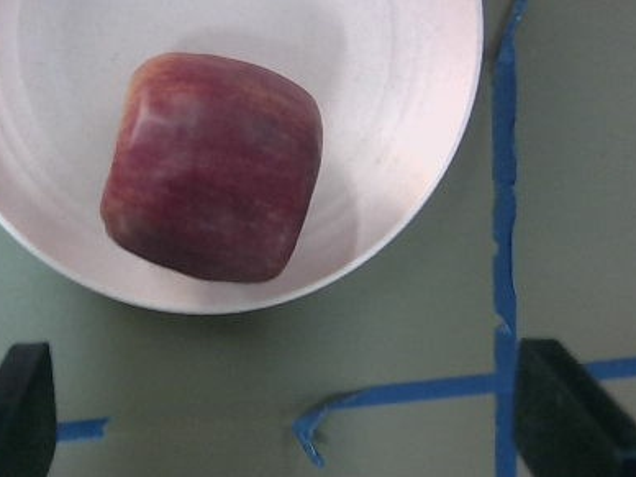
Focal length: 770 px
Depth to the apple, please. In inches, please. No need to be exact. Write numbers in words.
Nine inches.
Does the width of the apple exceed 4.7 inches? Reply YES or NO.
NO.
